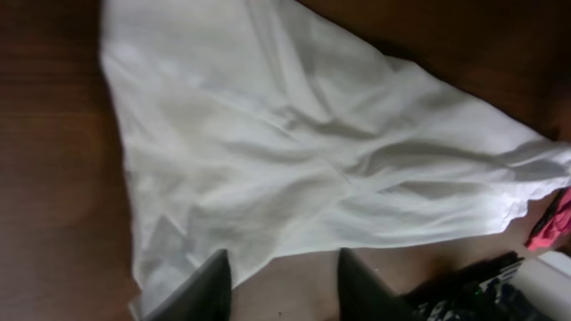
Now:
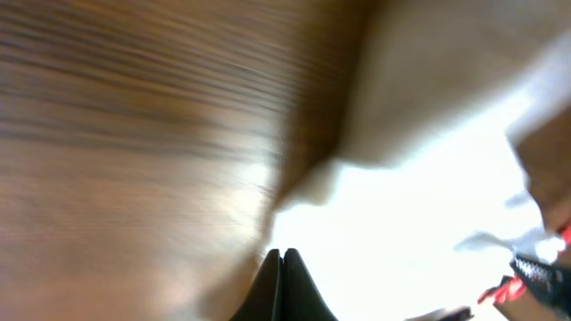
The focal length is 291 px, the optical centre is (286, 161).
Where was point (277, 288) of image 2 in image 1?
on the gripper
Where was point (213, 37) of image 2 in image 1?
out of view
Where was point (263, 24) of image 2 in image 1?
out of view
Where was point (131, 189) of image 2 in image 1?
out of view
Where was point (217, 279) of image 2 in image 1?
[84, 196]
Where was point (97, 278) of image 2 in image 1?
out of view
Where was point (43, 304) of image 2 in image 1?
out of view
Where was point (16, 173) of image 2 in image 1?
out of view
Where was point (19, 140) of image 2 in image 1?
out of view
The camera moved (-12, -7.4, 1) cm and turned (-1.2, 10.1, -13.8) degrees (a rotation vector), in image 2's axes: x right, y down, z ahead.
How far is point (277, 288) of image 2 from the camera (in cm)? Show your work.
Same point in image 1: it moves with the camera, so can't triangulate
Depth ≈ 6.8 cm
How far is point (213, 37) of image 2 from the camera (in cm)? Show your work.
Same point in image 1: out of view, so can't triangulate
Depth ≈ 7.8 cm
